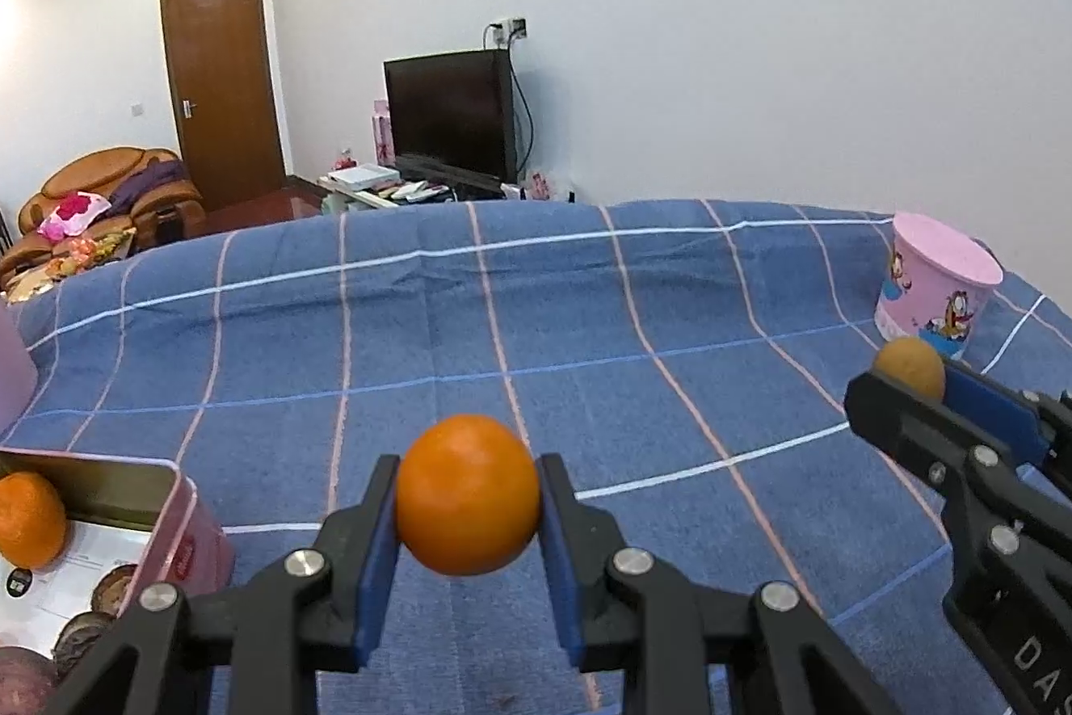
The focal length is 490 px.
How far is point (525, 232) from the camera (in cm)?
31.2
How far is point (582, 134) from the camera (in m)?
1.36
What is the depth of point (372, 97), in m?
2.37
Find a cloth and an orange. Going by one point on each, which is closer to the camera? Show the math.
Cloth: pixel (270, 358), depth ≈ 28.5 cm
Orange: pixel (467, 489), depth ≈ 9.8 cm
Comparison: 9.8 < 28.5
Answer: orange
